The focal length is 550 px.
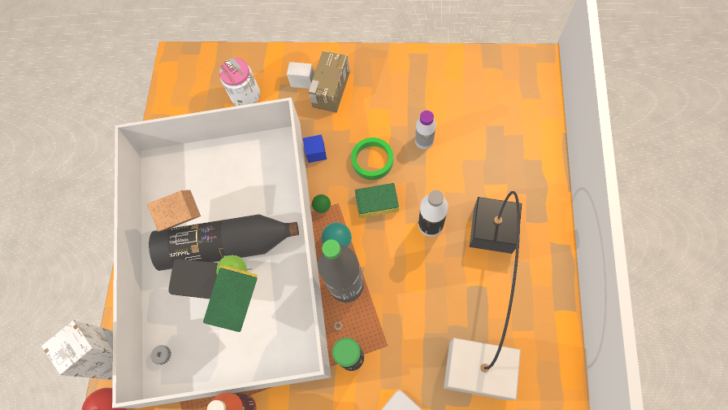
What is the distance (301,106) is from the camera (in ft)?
4.493

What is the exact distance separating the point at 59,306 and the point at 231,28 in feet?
4.580

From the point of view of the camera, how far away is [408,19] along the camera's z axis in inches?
99.52

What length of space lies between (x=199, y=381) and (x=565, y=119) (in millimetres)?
1011

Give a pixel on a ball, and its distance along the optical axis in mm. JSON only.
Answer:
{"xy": [337, 233], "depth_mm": 1182}

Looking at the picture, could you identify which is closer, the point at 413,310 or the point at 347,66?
the point at 413,310

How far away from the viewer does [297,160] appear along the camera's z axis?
1.187m

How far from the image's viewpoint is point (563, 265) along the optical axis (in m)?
1.198

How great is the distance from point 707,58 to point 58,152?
2.815 m

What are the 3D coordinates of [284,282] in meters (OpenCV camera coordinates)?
(-0.174, 0.170, 1.217)

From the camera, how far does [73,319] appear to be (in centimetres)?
213.8

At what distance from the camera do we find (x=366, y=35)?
251.0 centimetres

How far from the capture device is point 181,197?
1.139m

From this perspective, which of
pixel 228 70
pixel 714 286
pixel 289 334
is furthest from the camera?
pixel 714 286

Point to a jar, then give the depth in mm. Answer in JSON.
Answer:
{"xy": [239, 81], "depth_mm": 1273}

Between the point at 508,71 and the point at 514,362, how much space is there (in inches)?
27.99

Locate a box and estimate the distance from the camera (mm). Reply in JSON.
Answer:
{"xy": [82, 351], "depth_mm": 998}

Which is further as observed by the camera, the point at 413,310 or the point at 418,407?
the point at 413,310

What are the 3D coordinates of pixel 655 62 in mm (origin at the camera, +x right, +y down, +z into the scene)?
(1251, -612, 2380)

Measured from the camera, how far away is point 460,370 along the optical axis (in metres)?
1.042
